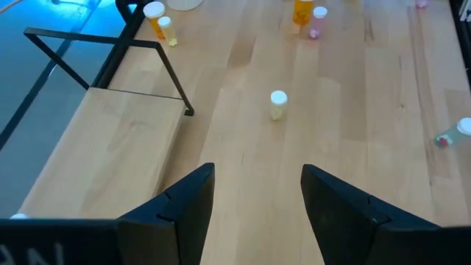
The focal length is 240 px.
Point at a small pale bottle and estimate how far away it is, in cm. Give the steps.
Pixel: (165, 25)
Opposite edges: (162, 17), (175, 44)
Apparent span = sqrt((175 - 162)**2 + (44 - 17)**2) = 30 px
True span ~ 6.2 cm
Distance from the camera = focal length * true span / apparent span = 240 * 6.2 / 30 = 49.6 cm
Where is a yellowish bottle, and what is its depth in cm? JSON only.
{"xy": [152, 15], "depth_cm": 50.2}
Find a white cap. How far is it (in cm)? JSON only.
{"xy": [319, 13], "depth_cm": 47.0}
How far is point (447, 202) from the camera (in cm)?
36.4
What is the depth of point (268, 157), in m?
0.414
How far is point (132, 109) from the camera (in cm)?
42.2
